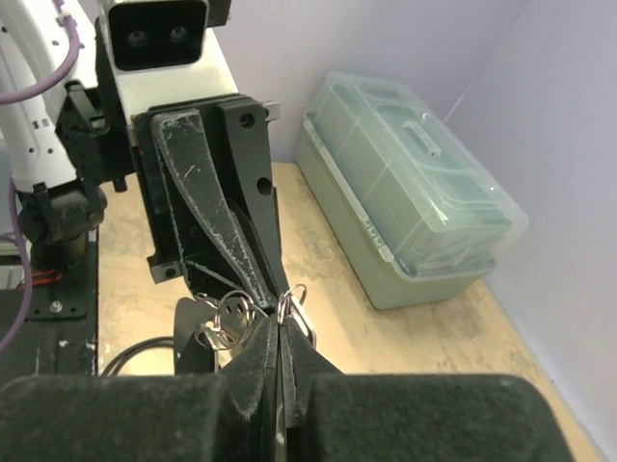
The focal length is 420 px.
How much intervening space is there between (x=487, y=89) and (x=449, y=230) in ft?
1.56

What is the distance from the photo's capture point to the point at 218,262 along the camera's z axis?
0.20m

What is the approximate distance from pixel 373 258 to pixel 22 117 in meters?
0.50

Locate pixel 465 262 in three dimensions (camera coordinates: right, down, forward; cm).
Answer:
(23.9, 4.8, 65.4)

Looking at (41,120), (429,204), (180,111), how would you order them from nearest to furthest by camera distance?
1. (180,111)
2. (41,120)
3. (429,204)

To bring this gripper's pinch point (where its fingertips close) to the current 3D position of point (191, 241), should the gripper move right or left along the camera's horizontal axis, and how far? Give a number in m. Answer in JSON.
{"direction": "left", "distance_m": 0.048}

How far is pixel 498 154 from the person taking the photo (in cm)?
87.4

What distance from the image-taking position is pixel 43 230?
455mm

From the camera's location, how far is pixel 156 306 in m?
0.56

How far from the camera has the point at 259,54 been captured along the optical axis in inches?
29.04

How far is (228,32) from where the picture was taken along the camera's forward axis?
69.2 cm

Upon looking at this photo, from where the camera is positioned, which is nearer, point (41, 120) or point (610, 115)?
point (41, 120)

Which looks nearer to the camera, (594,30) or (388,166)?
(388,166)

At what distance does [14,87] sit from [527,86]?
836mm

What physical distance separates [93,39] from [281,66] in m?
0.48

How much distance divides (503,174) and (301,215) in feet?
1.38

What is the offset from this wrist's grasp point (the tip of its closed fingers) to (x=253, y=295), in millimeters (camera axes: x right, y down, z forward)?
(-14, 0, 35)

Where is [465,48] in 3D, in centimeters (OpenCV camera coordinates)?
(31.7, -37.1, 86.8)

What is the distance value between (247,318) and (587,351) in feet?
2.42

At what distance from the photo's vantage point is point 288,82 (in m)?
0.80

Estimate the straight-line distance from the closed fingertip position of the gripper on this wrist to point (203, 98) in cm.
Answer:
11.8

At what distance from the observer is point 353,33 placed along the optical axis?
30.12 inches

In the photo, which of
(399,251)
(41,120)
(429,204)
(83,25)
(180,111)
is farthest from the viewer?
(399,251)

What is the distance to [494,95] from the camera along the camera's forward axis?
0.89m

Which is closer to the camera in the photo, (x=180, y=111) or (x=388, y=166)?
(x=180, y=111)

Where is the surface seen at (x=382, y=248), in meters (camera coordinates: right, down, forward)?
(0.110, 0.027, 0.639)

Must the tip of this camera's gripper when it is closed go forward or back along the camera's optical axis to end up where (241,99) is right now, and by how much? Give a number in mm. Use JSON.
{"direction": "forward", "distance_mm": 58}
